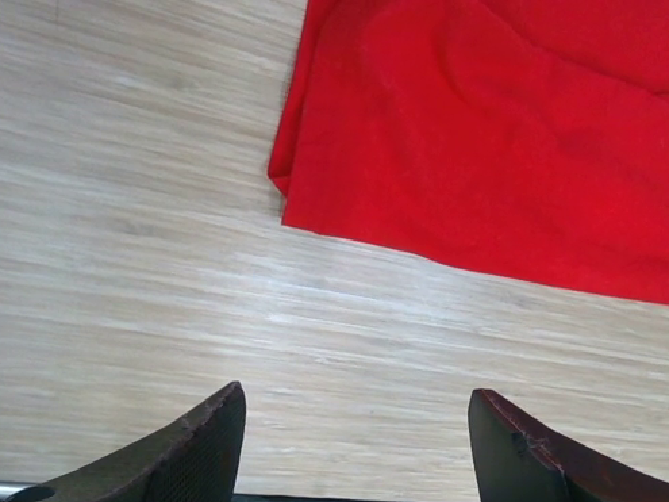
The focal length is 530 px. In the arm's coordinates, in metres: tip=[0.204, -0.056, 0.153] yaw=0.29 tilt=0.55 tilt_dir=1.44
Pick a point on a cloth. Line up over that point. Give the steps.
Cloth: pixel (607, 148)
Where the gripper would land: (296, 263)
Offset right in the image ≈ 0.178 m
Offset up in the image ≈ 0.057 m
Image right, in the arm's axes = (cos(yaw), sin(yaw)) = (cos(0.29), sin(0.29)) = (0.958, 0.286)
Image up, in the arm's axes = (-sin(yaw), cos(yaw)) = (-0.286, 0.958)
Move = offset right × image right + offset up × image up = 0.178 × (0.958, 0.286) + 0.057 × (-0.286, 0.958) = (0.154, 0.106) m
Target = tip + move = (0.204, -0.056) + (0.154, 0.106) = (0.358, 0.050) m
Distance to move = √(0.154² + 0.106²) = 0.187 m
Lined up already (within 0.02 m)? 0.187 ≥ 0.02, so no
